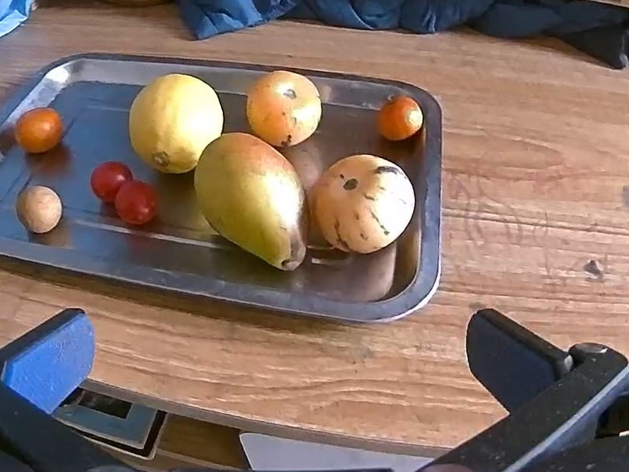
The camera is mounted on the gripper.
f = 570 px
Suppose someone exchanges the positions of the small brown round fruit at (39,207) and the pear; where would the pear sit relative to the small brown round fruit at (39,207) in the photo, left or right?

left

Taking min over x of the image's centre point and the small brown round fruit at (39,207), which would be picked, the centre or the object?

the object

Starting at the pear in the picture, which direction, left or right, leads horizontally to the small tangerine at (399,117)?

right

